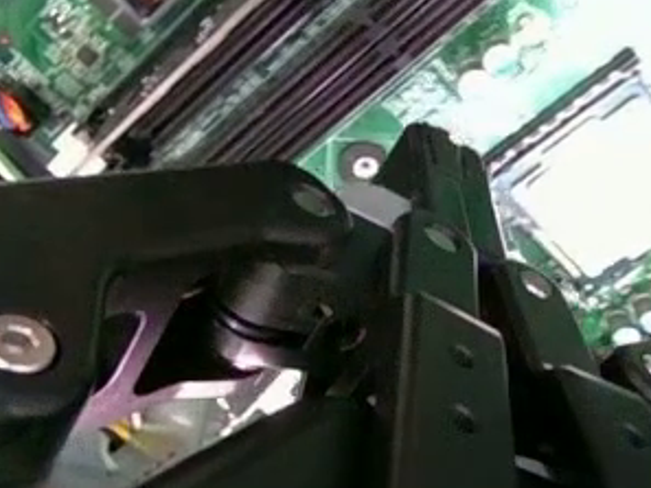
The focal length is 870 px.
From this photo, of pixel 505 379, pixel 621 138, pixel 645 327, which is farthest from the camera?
pixel 645 327

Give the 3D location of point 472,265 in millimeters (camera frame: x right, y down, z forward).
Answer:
(20, 3, 116)

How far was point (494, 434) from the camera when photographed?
8.3 cm

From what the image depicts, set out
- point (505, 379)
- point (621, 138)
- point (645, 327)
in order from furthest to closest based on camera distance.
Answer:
point (645, 327), point (621, 138), point (505, 379)

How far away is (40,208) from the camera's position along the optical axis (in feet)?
0.29

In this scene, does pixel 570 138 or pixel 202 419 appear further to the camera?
pixel 202 419

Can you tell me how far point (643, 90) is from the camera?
0.570ft

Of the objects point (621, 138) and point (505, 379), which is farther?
point (621, 138)

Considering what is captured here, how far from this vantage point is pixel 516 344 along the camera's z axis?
0.11 m

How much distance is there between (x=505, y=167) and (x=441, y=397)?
0.359 feet

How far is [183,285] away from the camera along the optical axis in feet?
0.33

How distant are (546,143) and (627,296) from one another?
49 mm

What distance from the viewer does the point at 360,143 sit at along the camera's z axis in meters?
0.19

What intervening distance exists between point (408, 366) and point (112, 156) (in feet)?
0.35

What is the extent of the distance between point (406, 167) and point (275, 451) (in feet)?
0.27

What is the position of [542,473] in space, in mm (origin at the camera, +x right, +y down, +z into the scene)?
(24, 25, 93)

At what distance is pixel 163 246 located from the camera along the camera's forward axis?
3.69 inches

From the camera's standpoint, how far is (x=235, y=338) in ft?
0.37

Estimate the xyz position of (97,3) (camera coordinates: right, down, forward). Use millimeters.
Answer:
(-45, -48, 175)

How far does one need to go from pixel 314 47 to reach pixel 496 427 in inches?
4.21

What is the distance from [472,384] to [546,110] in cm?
10.7

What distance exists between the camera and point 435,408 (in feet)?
0.27
